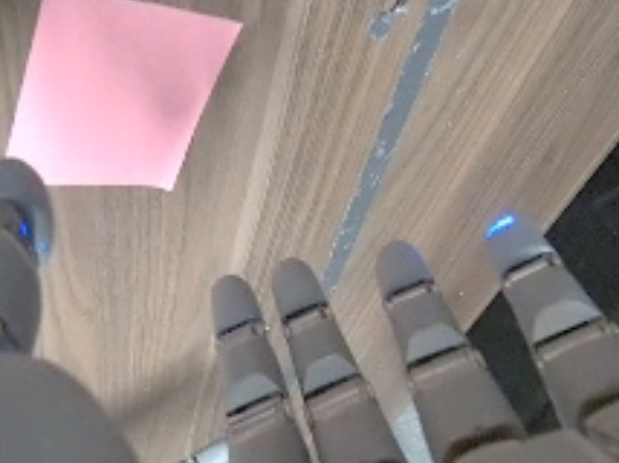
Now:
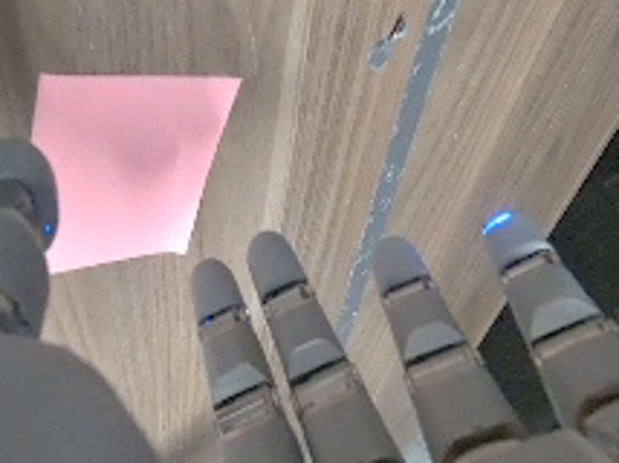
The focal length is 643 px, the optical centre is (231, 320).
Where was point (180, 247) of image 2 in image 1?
[167, 184]
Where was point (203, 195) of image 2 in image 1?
[194, 135]
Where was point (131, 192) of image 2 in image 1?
[123, 118]
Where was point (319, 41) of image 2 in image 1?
[322, 1]
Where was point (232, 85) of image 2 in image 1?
[233, 29]
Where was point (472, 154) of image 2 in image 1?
[465, 147]
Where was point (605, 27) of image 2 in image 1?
[608, 42]
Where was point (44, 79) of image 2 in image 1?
out of view
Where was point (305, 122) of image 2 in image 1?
[301, 81]
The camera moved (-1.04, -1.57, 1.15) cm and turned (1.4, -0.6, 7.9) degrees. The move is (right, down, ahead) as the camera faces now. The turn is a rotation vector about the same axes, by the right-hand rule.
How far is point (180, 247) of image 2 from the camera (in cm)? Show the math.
Same point in image 1: (167, 184)
Lens distortion: small, but non-square pixels can throw off triangulation
Estimated depth ~ 28.0 cm
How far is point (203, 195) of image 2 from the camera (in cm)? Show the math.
Same point in image 1: (194, 135)
Lens distortion: small, but non-square pixels can throw off triangulation
Estimated depth ~ 26.3 cm
